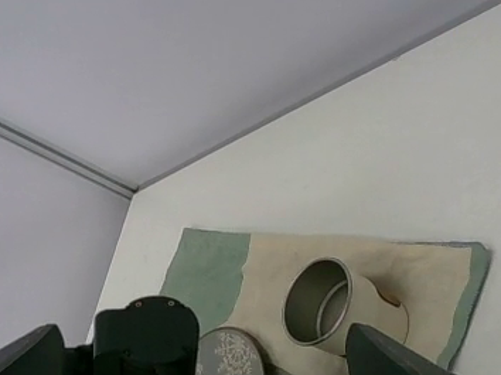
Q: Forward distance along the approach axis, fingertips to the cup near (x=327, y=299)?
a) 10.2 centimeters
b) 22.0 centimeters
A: b)
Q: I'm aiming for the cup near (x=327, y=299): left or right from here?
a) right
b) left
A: a)
